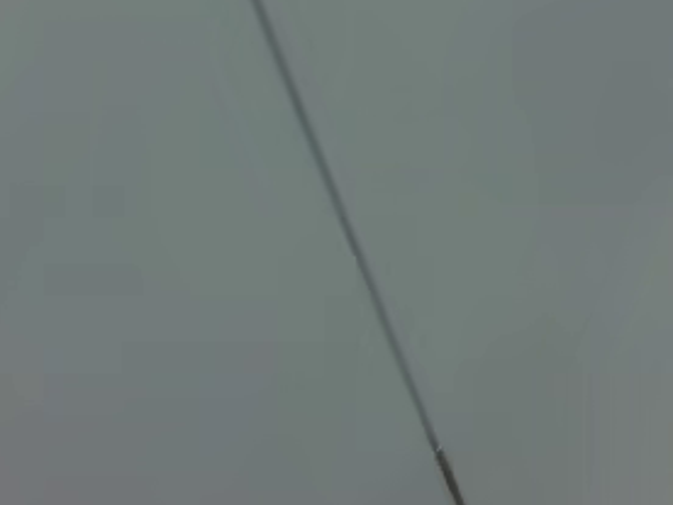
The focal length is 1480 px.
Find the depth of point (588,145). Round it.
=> 66 cm.
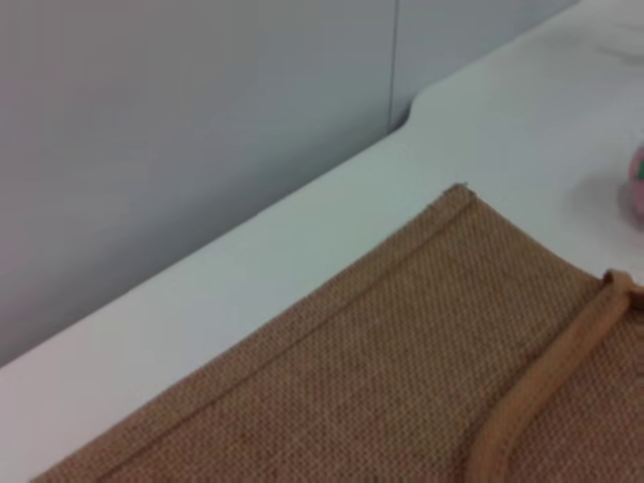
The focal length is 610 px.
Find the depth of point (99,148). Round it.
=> 31 cm.
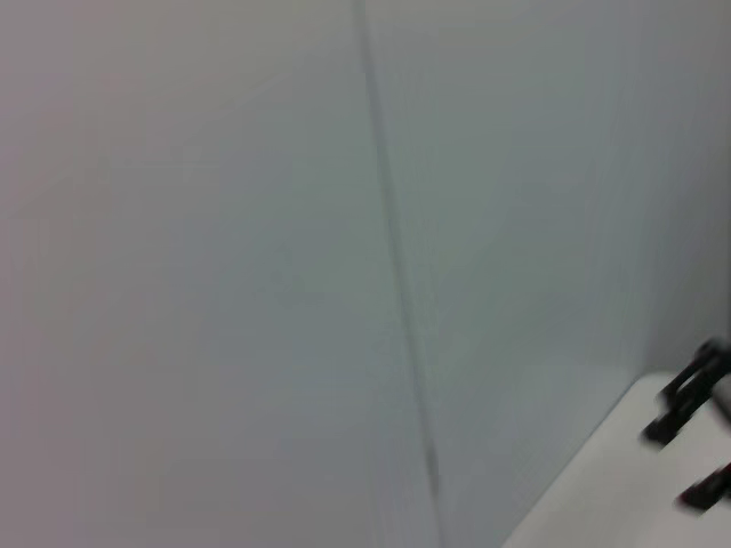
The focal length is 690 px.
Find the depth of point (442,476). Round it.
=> 57 cm.
